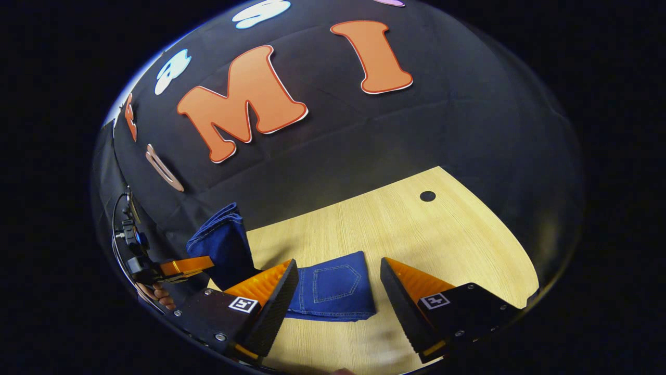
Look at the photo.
Question: Kindly provide the distance between the blue jeans located at (x=333, y=284) and the wooden table located at (x=416, y=234).
A) 25.5 cm B) 94.8 cm C) 49.2 cm D) 182.6 cm
Answer: A

Question: How much distance separates the camera from the wooden table located at (x=416, y=234)?
A) 21.5 cm B) 38.9 cm
Answer: B

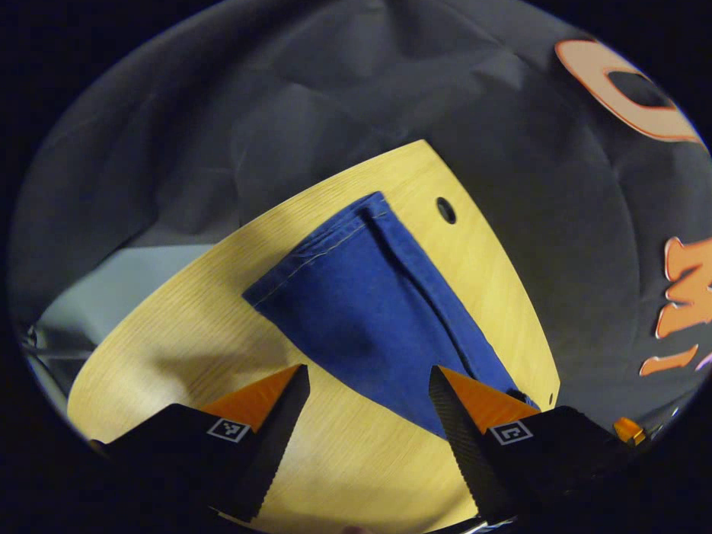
Question: Kindly provide the distance between the cuffs located at (x=311, y=257) and the blue jeans located at (x=371, y=310).
A) 22.1 cm B) 13.2 cm C) 7.9 cm
Answer: C

Question: How much distance separates the camera from the spot at (x=289, y=391)?
A) 11.0 cm B) 51.8 cm C) 23.9 cm
Answer: A

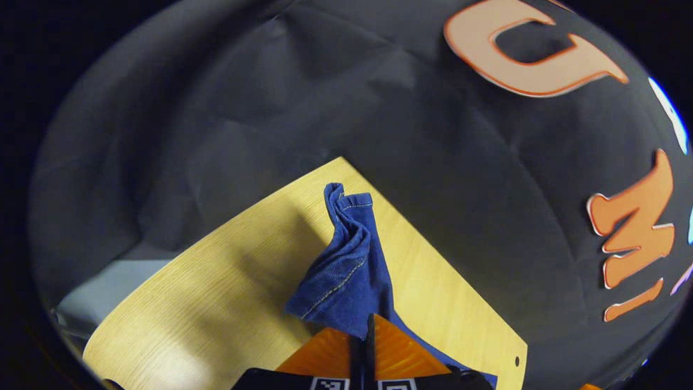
Question: Kindly provide the distance between the small square black-and-white marker located at (x=328, y=387) and the spot at (x=364, y=94).
A) 144.7 cm B) 53.9 cm C) 88.3 cm D) 236.9 cm
Answer: B

Question: How much distance separates the camera from the spot at (x=364, y=94)?
A) 47.0 cm B) 31.0 cm C) 20.5 cm D) 13.6 cm
Answer: A

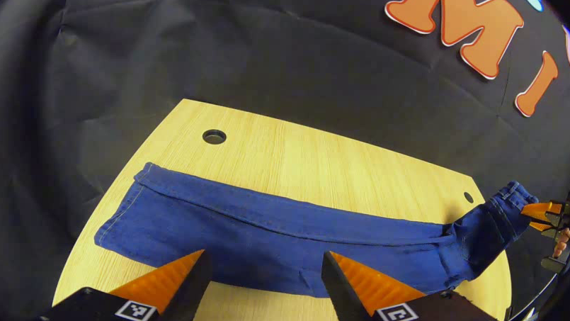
Question: Kindly provide the distance between the wooden table located at (x=312, y=165) and the spot at (x=238, y=12).
A) 43.8 cm B) 76.4 cm
Answer: A

Question: How much distance separates the camera from the spot at (x=134, y=261)?
A) 24.2 cm B) 39.9 cm C) 108.7 cm D) 65.9 cm
Answer: A

